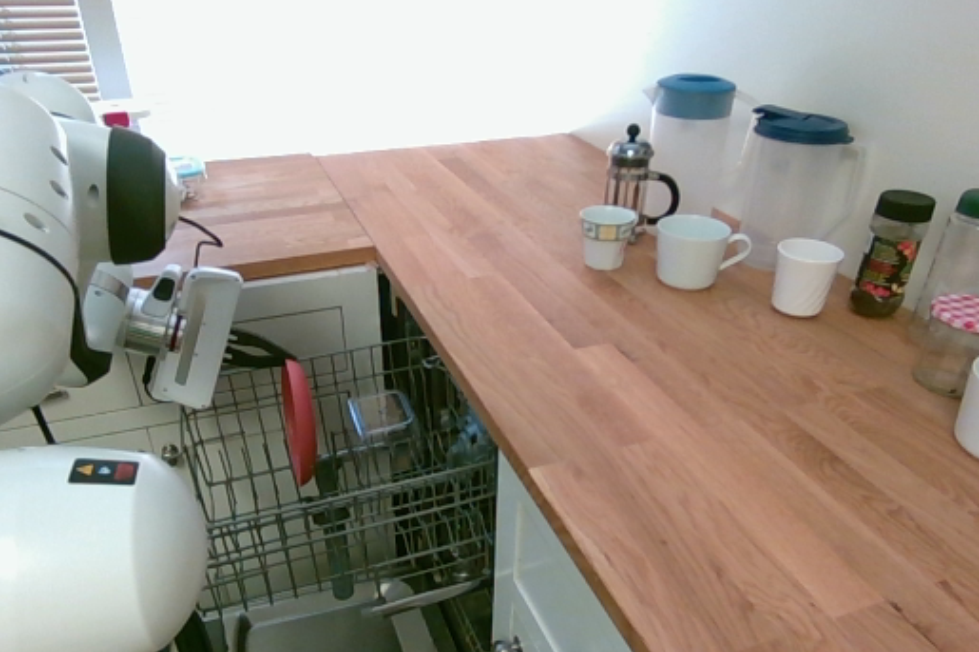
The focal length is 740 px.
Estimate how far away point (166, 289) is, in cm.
97.9
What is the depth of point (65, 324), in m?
0.775
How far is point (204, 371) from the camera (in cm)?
103.9
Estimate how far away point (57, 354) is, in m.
0.820
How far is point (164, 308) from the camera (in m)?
0.982
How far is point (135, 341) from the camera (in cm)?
98.1
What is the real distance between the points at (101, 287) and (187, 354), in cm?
17.3
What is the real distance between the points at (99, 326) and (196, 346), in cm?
16.5
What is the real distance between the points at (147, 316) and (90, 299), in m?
0.110
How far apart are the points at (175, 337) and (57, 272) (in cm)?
28.9
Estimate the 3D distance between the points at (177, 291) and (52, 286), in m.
0.278
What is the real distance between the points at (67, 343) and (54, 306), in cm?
7.3
